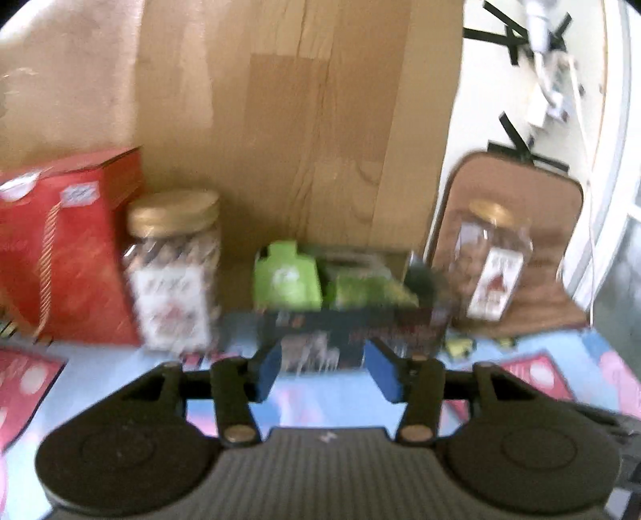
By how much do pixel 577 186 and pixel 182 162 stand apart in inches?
26.12

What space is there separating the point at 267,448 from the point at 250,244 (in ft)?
1.134

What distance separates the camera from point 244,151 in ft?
1.044

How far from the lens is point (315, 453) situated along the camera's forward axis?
5.4cm

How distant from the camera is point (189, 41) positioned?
231 mm

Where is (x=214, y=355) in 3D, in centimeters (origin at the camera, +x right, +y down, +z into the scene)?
(-11.6, 8.2, 28.5)

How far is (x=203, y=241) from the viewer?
0.241 m

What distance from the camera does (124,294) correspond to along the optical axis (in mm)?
234

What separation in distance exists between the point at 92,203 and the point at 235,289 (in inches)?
8.59

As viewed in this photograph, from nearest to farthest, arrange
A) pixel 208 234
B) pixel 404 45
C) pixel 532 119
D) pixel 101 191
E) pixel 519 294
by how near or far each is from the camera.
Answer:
pixel 101 191
pixel 208 234
pixel 404 45
pixel 532 119
pixel 519 294

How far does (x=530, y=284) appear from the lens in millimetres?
479

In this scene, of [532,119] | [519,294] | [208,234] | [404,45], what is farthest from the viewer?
[519,294]

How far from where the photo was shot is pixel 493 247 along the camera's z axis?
1.057 ft

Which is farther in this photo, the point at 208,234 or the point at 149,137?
the point at 149,137

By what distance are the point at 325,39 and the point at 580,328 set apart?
23.45 inches

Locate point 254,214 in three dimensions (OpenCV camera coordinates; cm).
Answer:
(-9.1, -7.7, 36.2)

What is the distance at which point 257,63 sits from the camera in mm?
264

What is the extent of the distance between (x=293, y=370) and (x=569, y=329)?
1.515ft

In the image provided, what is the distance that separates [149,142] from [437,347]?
0.409 meters

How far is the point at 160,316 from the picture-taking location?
242 millimetres

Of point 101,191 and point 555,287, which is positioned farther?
point 555,287

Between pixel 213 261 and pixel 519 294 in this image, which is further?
pixel 519 294

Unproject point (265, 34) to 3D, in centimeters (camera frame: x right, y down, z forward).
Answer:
(-6.9, -26.8, 24.6)
